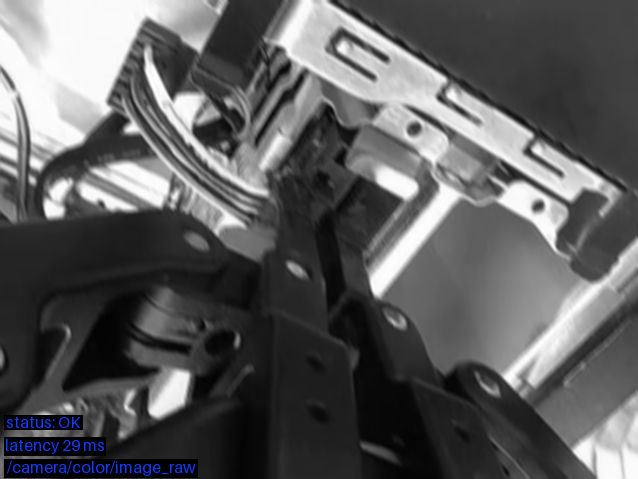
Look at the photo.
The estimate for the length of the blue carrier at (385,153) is 1.6 cm.
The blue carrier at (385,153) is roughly 1.0 cm across.
